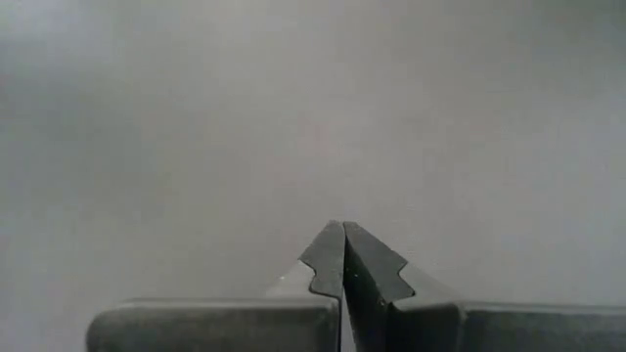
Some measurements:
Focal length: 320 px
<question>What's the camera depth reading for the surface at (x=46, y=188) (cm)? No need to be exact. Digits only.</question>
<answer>18</answer>
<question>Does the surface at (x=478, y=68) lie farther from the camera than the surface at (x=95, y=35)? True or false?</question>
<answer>false</answer>
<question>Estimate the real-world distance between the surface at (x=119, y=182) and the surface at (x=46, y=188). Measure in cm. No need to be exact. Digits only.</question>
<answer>4</answer>
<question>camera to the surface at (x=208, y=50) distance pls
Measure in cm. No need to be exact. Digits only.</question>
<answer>21</answer>
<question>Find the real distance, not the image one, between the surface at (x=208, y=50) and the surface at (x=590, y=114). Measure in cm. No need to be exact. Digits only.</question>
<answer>23</answer>
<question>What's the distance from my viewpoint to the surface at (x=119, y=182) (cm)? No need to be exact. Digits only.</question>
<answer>18</answer>
